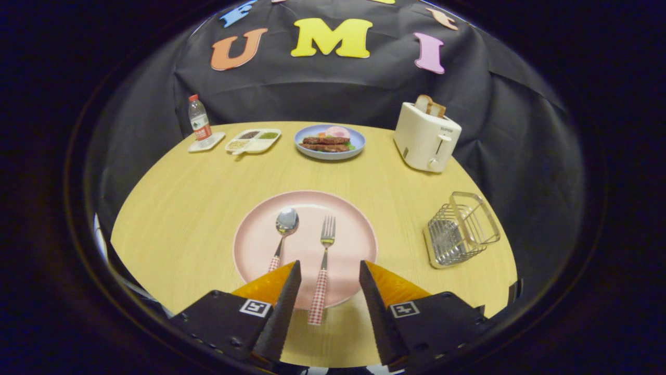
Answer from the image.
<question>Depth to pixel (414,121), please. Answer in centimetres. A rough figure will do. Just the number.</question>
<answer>37</answer>
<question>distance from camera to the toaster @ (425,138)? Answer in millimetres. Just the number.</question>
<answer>348</answer>
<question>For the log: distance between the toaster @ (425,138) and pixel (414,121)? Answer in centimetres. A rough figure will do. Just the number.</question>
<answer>6</answer>
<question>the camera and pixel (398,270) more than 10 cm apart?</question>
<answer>yep</answer>
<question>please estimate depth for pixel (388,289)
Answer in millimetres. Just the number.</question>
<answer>89</answer>
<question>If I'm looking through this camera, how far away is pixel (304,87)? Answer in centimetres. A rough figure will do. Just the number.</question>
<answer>58</answer>
